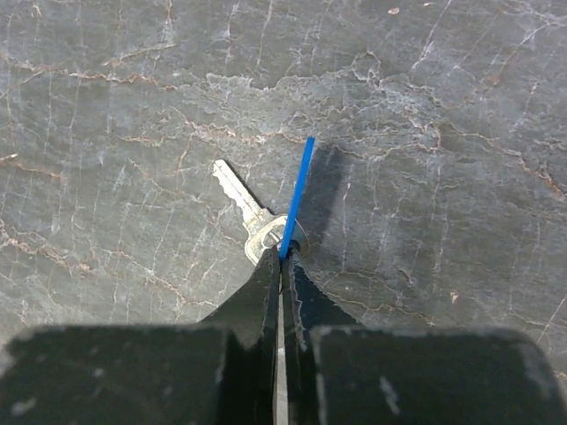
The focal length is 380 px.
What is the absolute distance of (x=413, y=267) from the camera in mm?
145

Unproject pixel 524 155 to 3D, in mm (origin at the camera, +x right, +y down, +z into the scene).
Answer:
(85, -20, 134)

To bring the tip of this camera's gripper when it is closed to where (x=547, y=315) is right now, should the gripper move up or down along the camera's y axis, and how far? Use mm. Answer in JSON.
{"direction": "down", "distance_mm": 20}

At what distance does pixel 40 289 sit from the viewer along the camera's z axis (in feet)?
0.613

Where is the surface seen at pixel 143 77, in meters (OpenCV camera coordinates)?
(-0.061, -0.059, 0.167)

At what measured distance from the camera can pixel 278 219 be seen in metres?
0.155

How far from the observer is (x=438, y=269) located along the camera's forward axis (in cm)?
14.3

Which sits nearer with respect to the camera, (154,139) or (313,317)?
(313,317)

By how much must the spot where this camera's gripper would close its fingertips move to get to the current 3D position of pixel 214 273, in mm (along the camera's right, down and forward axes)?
(-29, 9, 15)

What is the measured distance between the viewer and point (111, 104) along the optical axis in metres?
0.172

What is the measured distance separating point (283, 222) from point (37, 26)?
14.9 cm

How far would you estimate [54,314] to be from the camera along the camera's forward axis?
186 millimetres

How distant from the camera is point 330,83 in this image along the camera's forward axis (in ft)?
0.487

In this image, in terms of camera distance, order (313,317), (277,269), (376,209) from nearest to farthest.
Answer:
(313,317) < (277,269) < (376,209)

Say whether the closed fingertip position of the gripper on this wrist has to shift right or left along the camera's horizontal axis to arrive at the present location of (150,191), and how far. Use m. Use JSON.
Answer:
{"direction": "left", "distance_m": 0.058}

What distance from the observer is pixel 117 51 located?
0.170m

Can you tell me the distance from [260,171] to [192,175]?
0.100ft

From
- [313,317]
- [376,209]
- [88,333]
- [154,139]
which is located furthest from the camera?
[154,139]

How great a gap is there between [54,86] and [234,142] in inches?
3.68

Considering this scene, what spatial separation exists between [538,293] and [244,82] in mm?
137

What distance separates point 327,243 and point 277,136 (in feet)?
0.154

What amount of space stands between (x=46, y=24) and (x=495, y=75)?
0.638 ft

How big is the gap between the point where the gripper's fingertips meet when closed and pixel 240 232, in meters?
0.023

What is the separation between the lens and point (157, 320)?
0.172m

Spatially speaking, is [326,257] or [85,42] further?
[85,42]

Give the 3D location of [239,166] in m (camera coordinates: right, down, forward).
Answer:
(-0.018, -0.019, 0.159)

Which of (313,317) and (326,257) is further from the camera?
(326,257)
